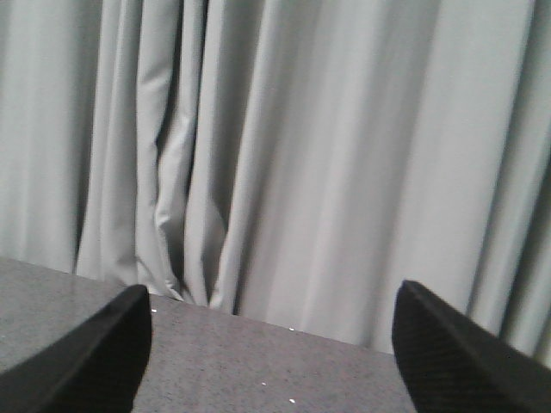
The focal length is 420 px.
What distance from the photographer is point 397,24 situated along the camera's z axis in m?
0.584

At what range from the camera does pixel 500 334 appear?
62.5cm

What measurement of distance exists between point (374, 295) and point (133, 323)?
591 millimetres

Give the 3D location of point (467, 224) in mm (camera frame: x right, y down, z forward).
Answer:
(260, 38, 585)

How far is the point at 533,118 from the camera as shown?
0.555 metres

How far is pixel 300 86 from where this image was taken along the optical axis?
63.2 centimetres

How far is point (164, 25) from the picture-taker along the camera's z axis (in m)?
0.620

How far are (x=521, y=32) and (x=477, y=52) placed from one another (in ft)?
0.175

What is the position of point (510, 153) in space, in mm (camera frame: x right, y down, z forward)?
(312, -59, 571)

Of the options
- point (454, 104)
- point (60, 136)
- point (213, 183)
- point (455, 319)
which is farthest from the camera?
point (60, 136)

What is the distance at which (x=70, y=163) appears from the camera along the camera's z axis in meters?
0.705

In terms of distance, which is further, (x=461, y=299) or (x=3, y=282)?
(x=3, y=282)

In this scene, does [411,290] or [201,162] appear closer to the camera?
[411,290]

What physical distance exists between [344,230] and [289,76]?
0.798ft

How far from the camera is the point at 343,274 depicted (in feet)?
2.091

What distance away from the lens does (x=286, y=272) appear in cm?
67.4

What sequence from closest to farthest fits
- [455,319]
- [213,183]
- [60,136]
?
[455,319] → [213,183] → [60,136]

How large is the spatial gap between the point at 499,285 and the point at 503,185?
0.457 feet

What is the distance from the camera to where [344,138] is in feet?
1.974

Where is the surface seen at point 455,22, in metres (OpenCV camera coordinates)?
(0.236, -0.234, 0.570)

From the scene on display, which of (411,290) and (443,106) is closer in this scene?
(411,290)

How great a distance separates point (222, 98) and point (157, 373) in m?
0.380

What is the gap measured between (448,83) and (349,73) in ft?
0.449
